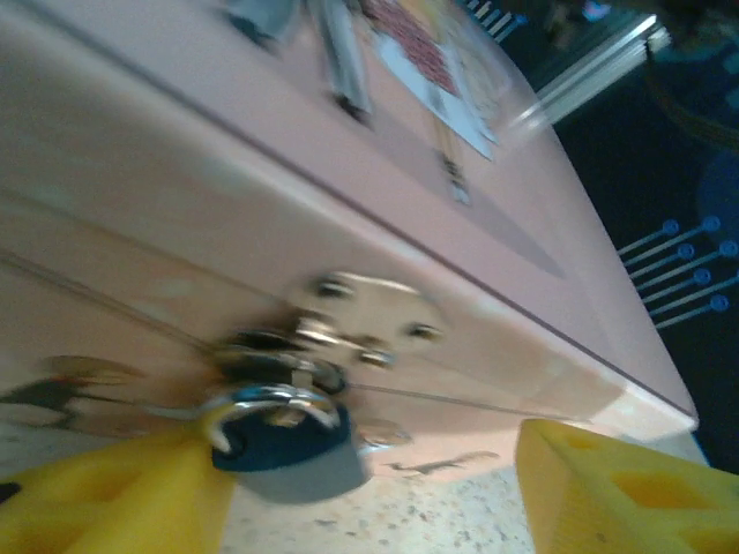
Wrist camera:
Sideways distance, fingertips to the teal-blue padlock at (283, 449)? left: 0.6 in
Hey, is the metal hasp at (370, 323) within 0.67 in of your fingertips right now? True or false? false
